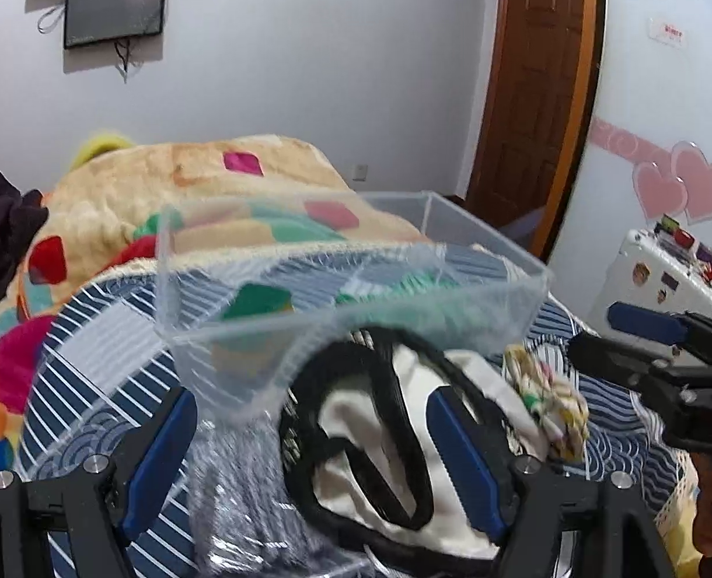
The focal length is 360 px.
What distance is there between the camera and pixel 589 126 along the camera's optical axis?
101.3 centimetres

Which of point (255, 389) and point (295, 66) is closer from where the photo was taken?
point (255, 389)

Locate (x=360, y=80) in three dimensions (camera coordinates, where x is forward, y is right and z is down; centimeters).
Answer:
(157.7, 4.8, -103.9)

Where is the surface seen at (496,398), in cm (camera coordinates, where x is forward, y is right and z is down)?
(17.2, 7.5, 5.6)

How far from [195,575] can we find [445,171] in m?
2.42

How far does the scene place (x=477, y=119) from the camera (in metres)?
2.07

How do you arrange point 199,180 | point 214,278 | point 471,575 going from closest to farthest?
point 471,575 < point 214,278 < point 199,180

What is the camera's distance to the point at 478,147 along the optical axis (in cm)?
214.4

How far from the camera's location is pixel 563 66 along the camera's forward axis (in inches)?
56.86

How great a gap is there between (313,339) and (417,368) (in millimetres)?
49

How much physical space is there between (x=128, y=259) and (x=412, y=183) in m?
1.97

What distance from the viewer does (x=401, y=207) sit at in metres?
0.34

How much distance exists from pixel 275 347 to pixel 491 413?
10.6cm

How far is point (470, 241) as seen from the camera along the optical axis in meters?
0.31

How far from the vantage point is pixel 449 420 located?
9.3 cm

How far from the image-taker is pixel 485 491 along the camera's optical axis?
6.8 centimetres

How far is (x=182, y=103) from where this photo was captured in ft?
3.94

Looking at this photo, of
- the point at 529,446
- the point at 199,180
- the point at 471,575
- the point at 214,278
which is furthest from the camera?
the point at 199,180

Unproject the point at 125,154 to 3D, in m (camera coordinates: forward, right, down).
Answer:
(0.625, -0.491, -0.300)

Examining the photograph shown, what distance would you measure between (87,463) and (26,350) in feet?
1.41

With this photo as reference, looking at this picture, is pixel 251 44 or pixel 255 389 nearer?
pixel 255 389

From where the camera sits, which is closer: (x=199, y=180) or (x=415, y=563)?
(x=415, y=563)

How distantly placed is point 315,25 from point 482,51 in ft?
3.87
